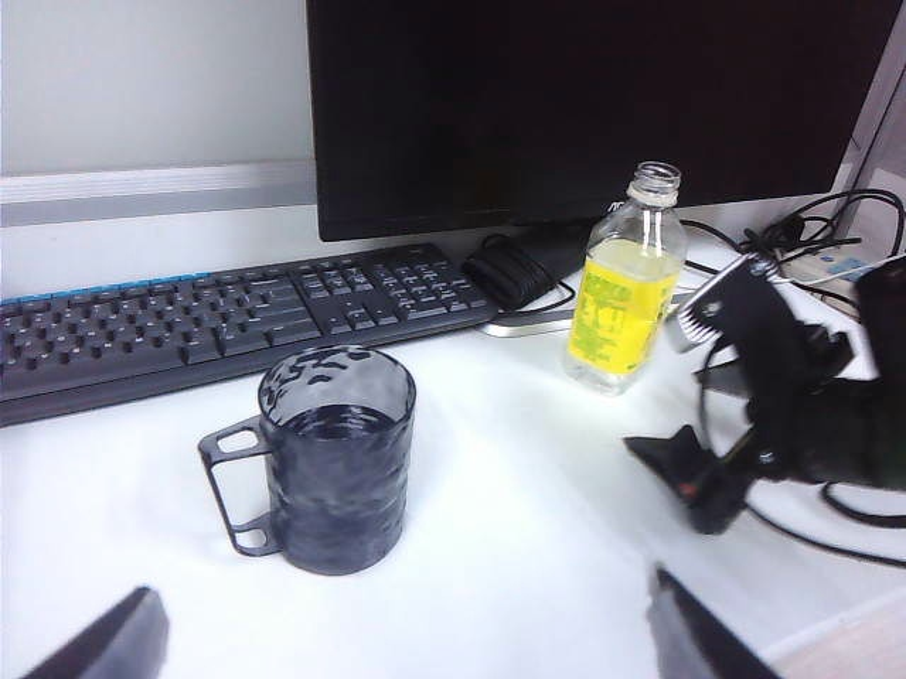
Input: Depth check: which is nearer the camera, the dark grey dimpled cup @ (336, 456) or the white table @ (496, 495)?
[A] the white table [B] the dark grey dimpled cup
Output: [B]
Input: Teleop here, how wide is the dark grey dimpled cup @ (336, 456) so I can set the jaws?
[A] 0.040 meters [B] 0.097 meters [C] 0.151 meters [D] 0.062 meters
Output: [B]
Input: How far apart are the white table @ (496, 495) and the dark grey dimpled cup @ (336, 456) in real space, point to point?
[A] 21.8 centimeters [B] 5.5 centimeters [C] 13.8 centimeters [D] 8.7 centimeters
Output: [C]
